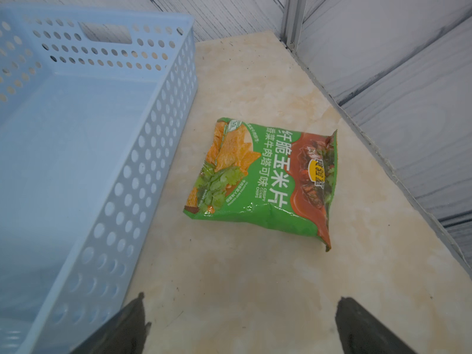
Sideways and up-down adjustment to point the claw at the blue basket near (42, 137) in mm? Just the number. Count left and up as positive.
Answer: [246, 33]
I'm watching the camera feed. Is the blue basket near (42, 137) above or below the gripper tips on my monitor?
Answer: above
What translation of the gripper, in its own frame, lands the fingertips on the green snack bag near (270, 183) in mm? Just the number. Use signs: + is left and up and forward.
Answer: [-22, 15, 93]
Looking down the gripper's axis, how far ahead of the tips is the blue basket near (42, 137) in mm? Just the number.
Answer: 175
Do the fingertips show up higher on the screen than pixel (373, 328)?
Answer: yes
